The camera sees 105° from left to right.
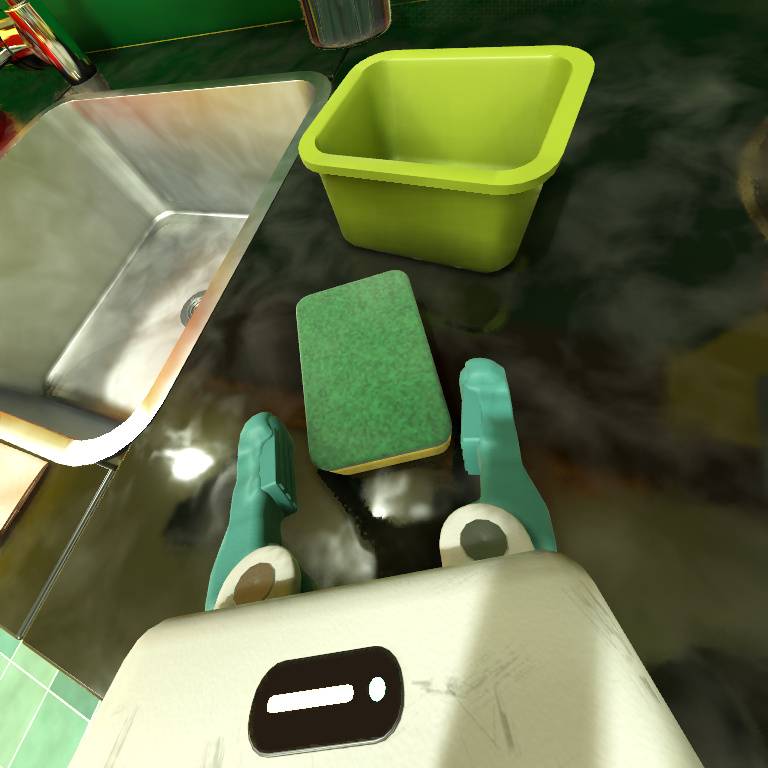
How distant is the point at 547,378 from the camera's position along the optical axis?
145 mm

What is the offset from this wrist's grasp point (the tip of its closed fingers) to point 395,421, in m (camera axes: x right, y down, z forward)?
(0.010, 0.006, -0.004)

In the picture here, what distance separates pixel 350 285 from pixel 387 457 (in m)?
0.09

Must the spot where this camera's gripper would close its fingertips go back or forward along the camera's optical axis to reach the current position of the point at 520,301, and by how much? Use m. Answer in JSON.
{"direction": "forward", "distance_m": 0.040}

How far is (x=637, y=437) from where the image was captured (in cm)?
12.8

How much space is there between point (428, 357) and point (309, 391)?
55mm

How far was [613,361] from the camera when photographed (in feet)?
0.47

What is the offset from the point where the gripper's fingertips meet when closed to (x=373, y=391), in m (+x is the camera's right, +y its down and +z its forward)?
(0.001, -0.006, 0.002)

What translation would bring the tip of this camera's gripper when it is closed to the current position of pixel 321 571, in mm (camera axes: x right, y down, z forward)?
(-23, 76, 10)

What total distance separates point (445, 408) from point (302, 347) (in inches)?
2.87

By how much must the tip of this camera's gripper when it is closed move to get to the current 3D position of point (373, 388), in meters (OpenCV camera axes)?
(0.001, -0.007, 0.003)

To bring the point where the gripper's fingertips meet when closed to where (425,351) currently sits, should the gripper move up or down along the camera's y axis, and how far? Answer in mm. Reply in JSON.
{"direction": "up", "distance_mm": 23}

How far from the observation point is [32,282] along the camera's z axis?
41.5 cm

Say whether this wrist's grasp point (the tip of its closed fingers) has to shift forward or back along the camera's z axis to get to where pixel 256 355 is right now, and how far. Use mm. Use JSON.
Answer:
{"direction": "forward", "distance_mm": 61}

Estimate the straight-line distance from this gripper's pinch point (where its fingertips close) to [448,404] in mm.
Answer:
47

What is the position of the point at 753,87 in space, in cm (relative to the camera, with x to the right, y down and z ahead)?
(23.5, -18.9, 18.6)

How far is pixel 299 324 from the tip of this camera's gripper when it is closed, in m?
0.06

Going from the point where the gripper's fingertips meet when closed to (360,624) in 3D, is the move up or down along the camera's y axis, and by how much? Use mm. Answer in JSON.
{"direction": "down", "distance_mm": 24}

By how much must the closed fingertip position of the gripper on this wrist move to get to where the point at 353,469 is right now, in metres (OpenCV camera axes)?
(-0.008, 0.029, 0.007)

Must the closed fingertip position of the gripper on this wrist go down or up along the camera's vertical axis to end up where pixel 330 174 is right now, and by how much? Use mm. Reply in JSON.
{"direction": "up", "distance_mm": 113}
